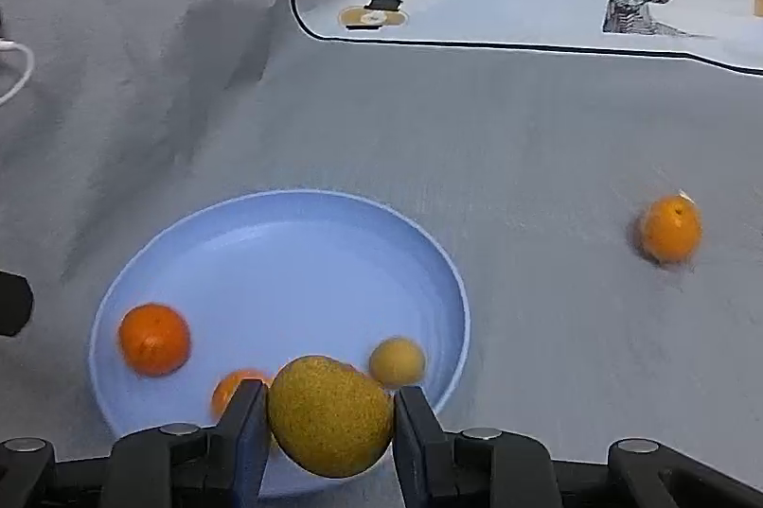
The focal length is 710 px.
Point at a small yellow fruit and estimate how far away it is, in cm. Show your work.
Location: (330, 417)
Edges: (273, 382), (383, 452)
Apparent size = sqrt((383 - 273)^2 + (452 - 382)^2) = 130 px
True size ≈ 2.5 cm
Depth = focal length * true size / apparent size = 710 * 2.5 / 130 = 13.7 cm
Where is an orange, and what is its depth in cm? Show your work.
Location: (151, 332)
Edges: (154, 304), (154, 376)
Apparent size = 376 - 304 = 72 px
True size ≈ 3.7 cm
Depth = focal length * true size / apparent size = 710 * 3.7 / 72 = 36.5 cm
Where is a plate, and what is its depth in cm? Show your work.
Location: (278, 276)
Edges: (94, 320), (464, 292)
Apparent size = sqrt((464 - 94)^2 + (320 - 292)^2) = 371 px
True size ≈ 19.8 cm
Depth = focal length * true size / apparent size = 710 * 19.8 / 371 = 37.9 cm
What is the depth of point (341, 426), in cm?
12.8
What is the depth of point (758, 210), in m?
0.402
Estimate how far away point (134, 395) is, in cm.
35.0
